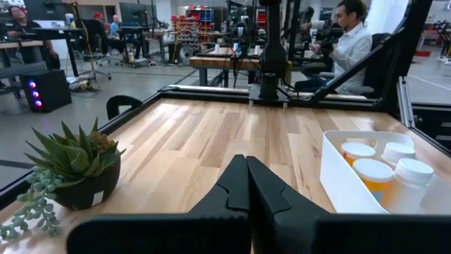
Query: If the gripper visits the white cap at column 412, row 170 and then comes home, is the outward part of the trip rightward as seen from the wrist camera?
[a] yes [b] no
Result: [a] yes
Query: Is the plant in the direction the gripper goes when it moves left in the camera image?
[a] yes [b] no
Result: [a] yes
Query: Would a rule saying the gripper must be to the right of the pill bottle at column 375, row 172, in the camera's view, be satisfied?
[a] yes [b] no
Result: [b] no
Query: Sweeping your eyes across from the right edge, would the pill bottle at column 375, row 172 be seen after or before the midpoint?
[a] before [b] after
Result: [a] before
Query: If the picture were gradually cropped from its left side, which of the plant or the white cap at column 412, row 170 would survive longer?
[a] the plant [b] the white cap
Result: [b] the white cap
